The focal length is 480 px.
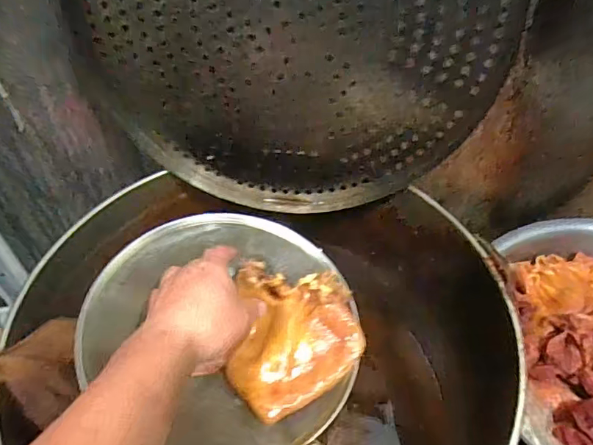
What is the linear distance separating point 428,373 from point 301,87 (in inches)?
18.52

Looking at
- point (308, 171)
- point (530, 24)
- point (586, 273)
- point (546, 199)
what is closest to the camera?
point (308, 171)

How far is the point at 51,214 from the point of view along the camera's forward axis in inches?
29.29

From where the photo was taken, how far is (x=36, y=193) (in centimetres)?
71.5

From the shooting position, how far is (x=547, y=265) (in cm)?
94.9

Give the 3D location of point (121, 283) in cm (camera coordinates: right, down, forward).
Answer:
(-18.3, 6.4, 50.5)

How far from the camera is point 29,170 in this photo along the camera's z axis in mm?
679

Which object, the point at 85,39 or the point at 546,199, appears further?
the point at 546,199

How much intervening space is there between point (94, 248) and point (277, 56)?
1.057ft

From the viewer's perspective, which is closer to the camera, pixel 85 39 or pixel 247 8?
pixel 247 8

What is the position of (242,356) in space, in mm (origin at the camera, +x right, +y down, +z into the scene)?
(-58, 142, 512)

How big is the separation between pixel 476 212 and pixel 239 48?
0.657m

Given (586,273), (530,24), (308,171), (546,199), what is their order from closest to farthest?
(308,171)
(530,24)
(586,273)
(546,199)

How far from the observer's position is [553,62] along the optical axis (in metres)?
0.759

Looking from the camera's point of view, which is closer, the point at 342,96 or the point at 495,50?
the point at 495,50

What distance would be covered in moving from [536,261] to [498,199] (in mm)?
143

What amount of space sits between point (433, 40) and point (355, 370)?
1.123ft

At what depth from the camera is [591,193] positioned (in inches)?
41.68

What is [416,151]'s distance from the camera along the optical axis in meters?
0.578

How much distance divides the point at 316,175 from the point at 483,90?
0.220 metres

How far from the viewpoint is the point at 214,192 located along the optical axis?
650 millimetres

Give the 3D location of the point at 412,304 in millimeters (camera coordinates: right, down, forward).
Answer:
(178, 126, 742)

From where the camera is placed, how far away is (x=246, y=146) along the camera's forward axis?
61.1 centimetres
